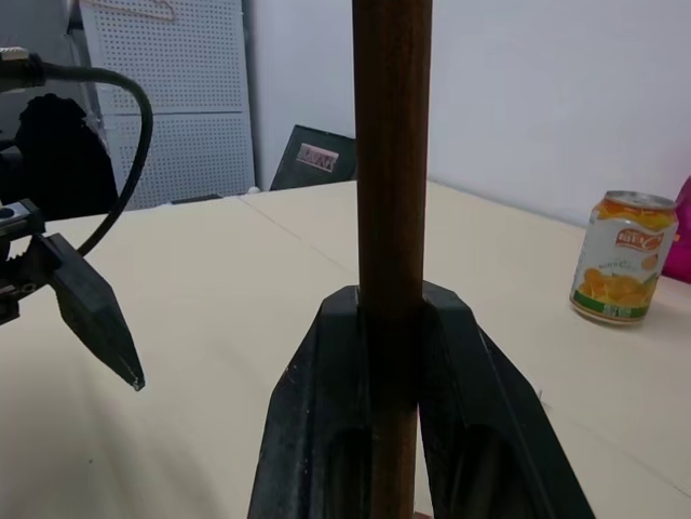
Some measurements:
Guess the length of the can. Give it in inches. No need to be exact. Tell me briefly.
close to 5 in
